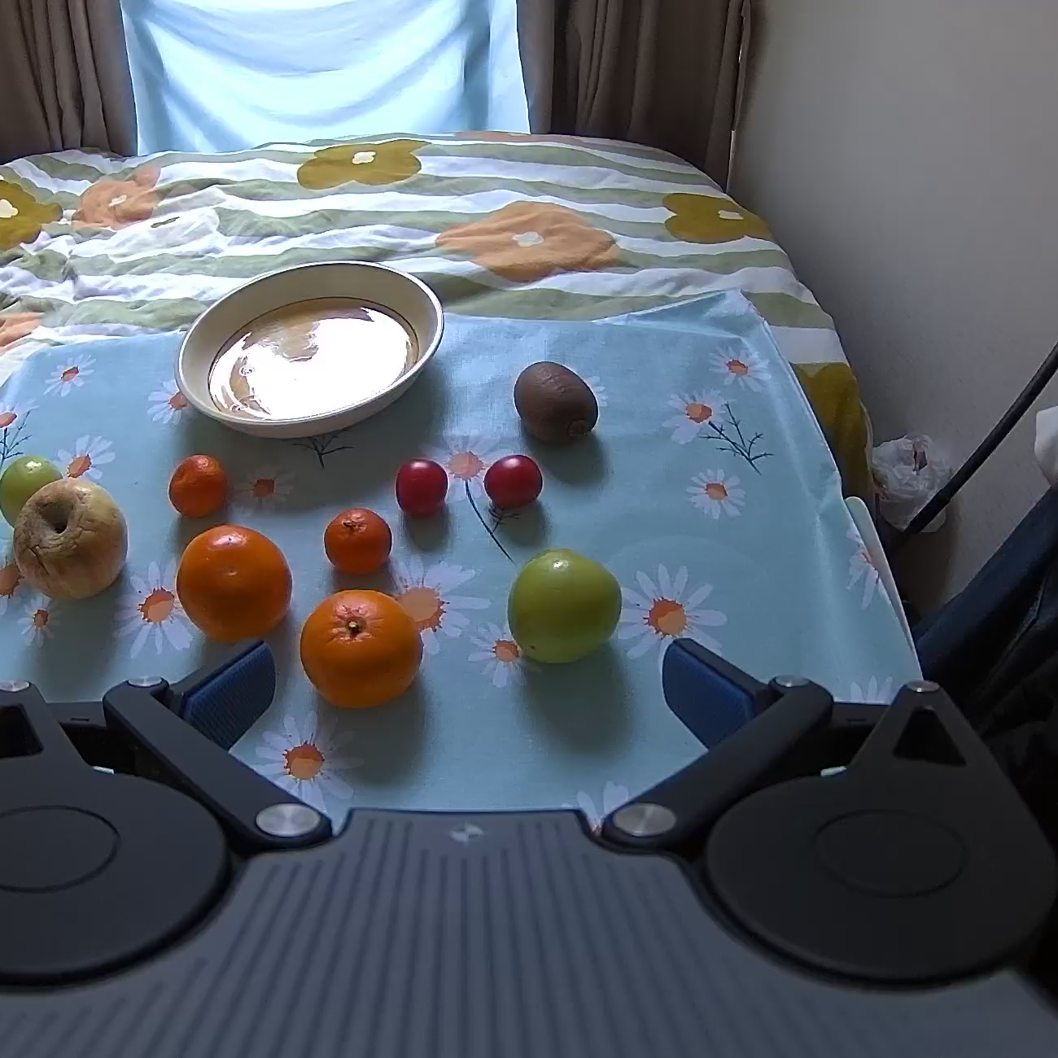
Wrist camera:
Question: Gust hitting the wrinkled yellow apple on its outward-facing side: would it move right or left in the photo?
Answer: right

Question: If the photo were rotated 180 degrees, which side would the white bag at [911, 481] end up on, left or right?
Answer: left

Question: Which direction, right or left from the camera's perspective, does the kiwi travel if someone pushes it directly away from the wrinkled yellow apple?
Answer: right

